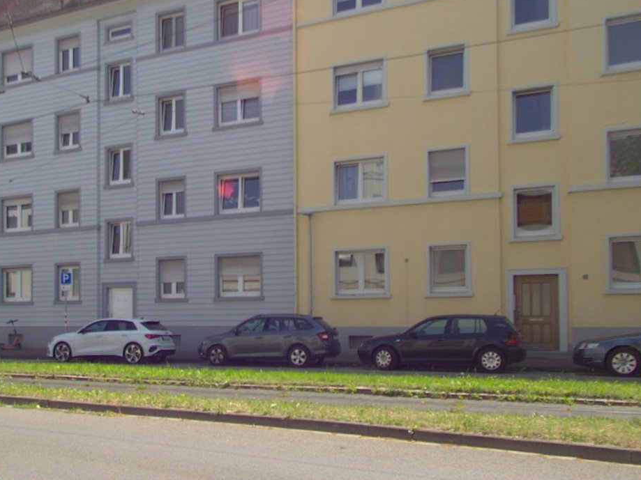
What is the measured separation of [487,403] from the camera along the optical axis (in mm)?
12289

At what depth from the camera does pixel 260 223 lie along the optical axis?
24.5 metres

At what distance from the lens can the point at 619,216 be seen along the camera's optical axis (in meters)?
21.5

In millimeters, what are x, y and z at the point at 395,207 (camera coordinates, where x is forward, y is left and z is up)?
(23223, -2251, 967)

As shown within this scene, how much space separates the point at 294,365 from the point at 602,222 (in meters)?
9.50

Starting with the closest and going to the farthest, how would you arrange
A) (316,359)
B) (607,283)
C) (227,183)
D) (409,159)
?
1. (316,359)
2. (607,283)
3. (409,159)
4. (227,183)

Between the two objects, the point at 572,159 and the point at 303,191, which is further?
the point at 303,191

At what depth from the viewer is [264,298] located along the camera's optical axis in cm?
2420

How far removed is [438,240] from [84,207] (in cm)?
1354

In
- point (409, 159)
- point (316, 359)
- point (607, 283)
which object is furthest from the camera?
point (409, 159)

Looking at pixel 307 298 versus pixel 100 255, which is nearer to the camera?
pixel 307 298

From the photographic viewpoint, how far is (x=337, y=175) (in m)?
24.2

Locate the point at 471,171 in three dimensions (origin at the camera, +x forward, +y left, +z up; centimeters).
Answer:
(2275, -444, 200)

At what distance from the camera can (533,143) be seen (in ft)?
73.7

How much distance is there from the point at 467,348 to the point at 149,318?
1237 centimetres

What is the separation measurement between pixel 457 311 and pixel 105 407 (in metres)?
14.6

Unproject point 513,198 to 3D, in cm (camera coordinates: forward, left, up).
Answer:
(2246, -557, 114)

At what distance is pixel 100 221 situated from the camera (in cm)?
2657

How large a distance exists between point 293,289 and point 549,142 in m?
8.72

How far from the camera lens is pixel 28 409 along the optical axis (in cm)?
994

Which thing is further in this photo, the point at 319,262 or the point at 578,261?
the point at 319,262

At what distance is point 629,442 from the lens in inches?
300

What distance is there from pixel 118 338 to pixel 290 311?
605 centimetres
